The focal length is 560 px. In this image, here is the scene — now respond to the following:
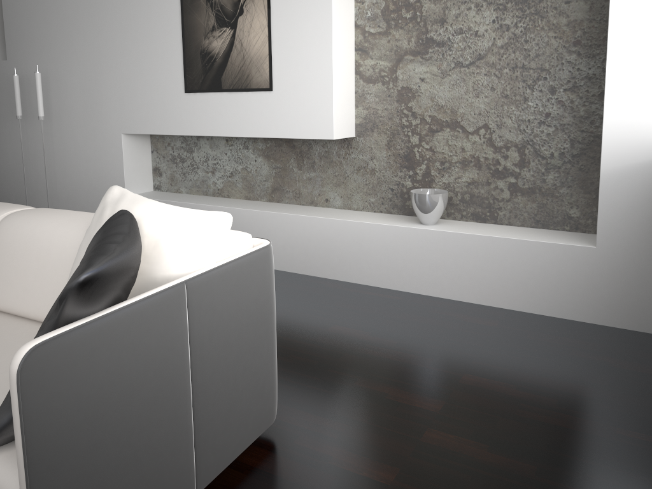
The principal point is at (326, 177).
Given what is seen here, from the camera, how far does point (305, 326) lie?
278 cm

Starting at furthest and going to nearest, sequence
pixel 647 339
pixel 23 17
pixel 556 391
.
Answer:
pixel 23 17 → pixel 647 339 → pixel 556 391

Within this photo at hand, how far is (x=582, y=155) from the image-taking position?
9.68ft

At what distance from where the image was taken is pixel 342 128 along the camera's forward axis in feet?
11.3

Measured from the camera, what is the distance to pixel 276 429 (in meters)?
1.91

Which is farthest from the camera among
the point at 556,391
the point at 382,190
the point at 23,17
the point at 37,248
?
the point at 23,17

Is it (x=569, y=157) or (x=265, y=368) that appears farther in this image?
(x=569, y=157)

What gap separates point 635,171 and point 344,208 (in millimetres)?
1737

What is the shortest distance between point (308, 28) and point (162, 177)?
190 cm

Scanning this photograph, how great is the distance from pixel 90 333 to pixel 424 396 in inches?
53.8

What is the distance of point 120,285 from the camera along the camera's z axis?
1292mm

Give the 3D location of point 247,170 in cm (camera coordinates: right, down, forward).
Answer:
(-57, -5, 408)

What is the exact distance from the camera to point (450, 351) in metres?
2.49

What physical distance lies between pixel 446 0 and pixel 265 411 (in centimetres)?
242

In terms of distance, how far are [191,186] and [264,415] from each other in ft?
9.17

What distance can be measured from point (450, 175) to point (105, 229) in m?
2.27

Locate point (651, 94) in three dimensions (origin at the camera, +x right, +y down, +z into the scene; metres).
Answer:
(1.46, -0.37, 2.52)

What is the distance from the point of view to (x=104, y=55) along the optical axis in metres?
4.27

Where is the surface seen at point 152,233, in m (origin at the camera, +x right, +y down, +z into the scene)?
(-0.50, 0.16, 1.61)

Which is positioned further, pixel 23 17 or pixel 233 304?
pixel 23 17

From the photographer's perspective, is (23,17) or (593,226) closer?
(593,226)

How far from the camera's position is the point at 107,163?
441 cm

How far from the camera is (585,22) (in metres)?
2.86
